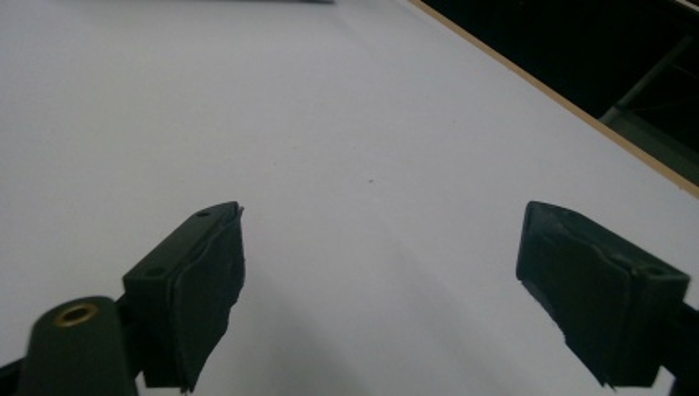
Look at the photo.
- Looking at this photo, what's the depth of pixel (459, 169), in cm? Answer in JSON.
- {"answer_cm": 23.8}
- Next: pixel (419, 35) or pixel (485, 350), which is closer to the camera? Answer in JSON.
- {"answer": "pixel (485, 350)"}
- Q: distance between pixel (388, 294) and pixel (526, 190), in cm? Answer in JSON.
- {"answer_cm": 14.6}
